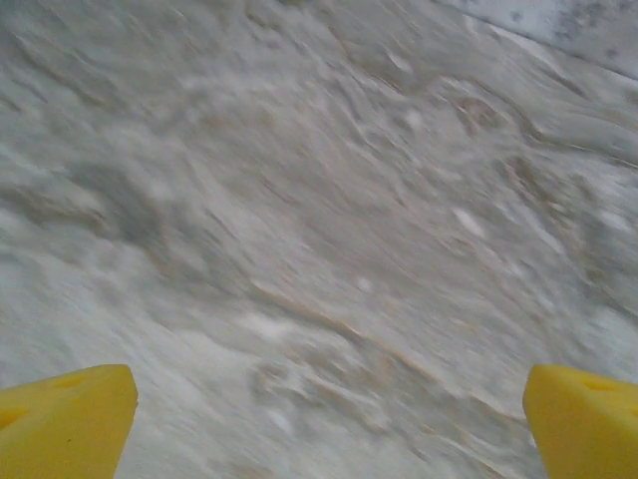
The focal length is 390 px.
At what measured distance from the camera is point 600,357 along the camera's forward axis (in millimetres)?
323

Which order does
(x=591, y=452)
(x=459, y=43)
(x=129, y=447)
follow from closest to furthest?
1. (x=591, y=452)
2. (x=129, y=447)
3. (x=459, y=43)

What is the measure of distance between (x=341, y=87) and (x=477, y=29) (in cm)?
18.6

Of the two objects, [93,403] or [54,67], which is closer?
[93,403]

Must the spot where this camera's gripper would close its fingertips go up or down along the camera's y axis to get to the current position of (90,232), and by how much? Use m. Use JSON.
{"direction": "up", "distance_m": 0.041}

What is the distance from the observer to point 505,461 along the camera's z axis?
283 mm

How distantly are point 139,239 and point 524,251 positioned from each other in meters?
0.321

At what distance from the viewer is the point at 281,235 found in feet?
1.025

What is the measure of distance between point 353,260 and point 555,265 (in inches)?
7.28

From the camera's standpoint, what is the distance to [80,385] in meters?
0.077

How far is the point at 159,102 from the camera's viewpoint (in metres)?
0.334

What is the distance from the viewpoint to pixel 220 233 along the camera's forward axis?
0.305 metres

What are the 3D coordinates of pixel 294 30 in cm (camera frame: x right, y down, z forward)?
(-2.9, -20.7, 38.5)

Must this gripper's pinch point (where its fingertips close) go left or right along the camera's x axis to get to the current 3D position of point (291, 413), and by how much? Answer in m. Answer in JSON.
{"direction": "left", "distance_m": 0.024}

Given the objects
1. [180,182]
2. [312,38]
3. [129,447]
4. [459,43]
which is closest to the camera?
[129,447]

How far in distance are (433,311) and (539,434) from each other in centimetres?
22.7

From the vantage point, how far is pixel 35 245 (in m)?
0.278

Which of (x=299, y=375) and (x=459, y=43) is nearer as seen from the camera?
(x=299, y=375)

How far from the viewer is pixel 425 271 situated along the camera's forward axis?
0.322 m

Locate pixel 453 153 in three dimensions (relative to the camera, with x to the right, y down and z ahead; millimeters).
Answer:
(121, -82, 367)

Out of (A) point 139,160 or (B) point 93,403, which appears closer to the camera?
(B) point 93,403

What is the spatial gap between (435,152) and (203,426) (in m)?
0.295

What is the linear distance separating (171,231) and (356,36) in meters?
0.268

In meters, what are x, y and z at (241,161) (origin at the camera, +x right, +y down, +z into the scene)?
(-0.069, -0.066, 0.328)

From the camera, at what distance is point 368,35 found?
15.69 inches

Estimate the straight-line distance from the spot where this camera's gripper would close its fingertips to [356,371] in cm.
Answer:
20.5

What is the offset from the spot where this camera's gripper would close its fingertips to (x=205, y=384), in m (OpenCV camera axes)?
(-0.082, 0.064, 0.174)
